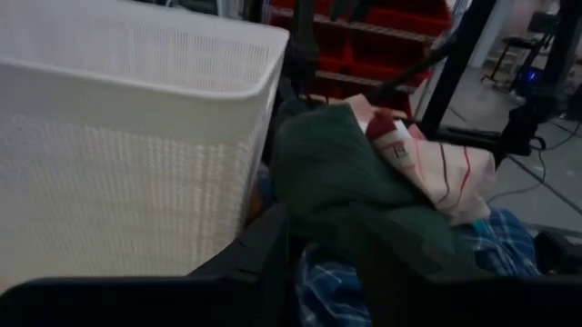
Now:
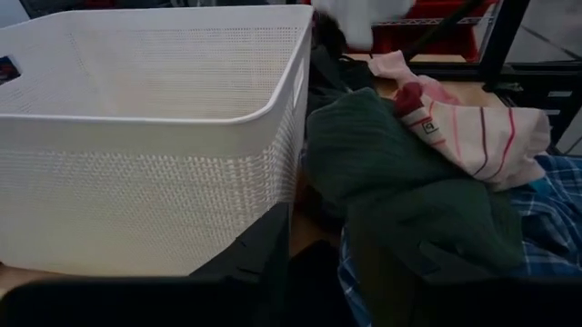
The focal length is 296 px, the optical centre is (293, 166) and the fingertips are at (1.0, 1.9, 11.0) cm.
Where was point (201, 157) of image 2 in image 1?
[165, 138]
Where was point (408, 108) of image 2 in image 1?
[381, 131]
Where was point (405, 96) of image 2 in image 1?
[378, 120]
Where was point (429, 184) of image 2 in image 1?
[399, 208]
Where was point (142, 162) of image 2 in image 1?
[88, 135]
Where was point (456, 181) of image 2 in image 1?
[422, 207]
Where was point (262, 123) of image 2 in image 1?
[245, 108]
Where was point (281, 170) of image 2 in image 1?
[246, 177]
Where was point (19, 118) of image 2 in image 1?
out of view
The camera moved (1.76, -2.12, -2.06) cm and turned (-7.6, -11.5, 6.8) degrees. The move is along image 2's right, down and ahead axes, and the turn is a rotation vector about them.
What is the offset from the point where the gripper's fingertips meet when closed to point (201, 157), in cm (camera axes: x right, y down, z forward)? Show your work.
Match in image 1: (165, 138)
Lens distortion: small
Corrected for the turn = (165, 138) rotated by (7.6, 11.5, -6.8) degrees = (225, 112)
Parallax in y = 112 − 157 = -45 px
Pixels from centre = 112 − 166 = -54 px
Depth = (focal length × move down − pixels from centre × move ahead) ÷ parallax = (296 × (-2.12) − (-54) × (-2.06)) ÷ (-45) = (-627.52 − 111.24) ÷ (-45) = -738.76 ÷ (-45) = 16.4 cm
Right of the camera = (x − centre x) × depth ÷ focal length = (201 − 293) × 16.4 ÷ 296 = -5.1 cm
Down from the camera = (y − centre y) × depth ÷ focal length = (157 − 166) × 16.4 ÷ 296 = -0.5 cm
Offset = (right, down, depth) − fingertips = (-5.1, -0.5, 16.4) − (1.0, 1.9, 11.0) = (-6.1, -2.4, 5.4) cm
Between the fingers? no
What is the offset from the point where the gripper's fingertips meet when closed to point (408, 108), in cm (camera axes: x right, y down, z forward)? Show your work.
Match in image 1: (381, 131)
Lens distortion: small
Corrected for the turn = (381, 131) rotated by (7.6, 11.5, -6.8) degrees = (446, 70)
Parallax in x = 446 − 408 = 38 px
Pixels from centre = 446 − 293 = 153 px
Depth = (focal length × move right − pixels from centre × move ahead) ÷ parallax = (296 × 1.76 − 153 × (-2.06)) ÷ 38 = (520.96 − (-315.18)) ÷ 38 = 836.14 ÷ 38 = 22.0 cm
Right of the camera = (x − centre x) × depth ÷ focal length = (408 − 293) × 22.0 ÷ 296 = 8.5 cm
Down from the camera = (y − centre y) × depth ÷ focal length = (108 − 166) × 22.0 ÷ 296 = -4.3 cm
Offset = (right, down, depth) − fingertips = (8.5, -4.3, 22.0) − (1.0, 1.9, 11.0) = (7.5, -6.2, 11.0) cm
Between the fingers? no
